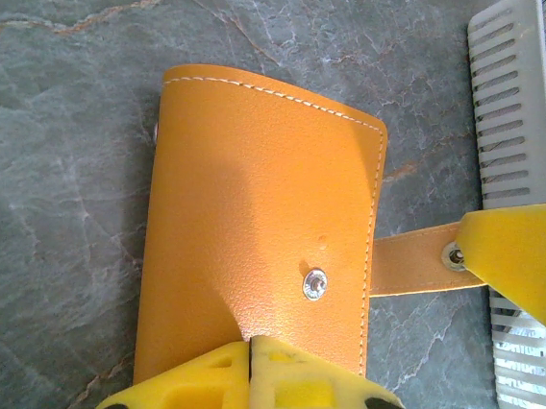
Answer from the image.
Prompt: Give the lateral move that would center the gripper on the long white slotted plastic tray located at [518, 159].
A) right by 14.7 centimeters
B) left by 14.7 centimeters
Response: A

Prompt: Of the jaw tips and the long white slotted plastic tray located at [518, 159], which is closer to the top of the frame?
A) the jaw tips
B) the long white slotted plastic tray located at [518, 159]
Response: B

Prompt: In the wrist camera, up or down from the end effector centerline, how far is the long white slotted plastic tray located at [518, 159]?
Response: Up by 1.0 centimeters

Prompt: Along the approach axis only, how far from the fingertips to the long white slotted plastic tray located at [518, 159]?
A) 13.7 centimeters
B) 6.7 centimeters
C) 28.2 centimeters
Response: A

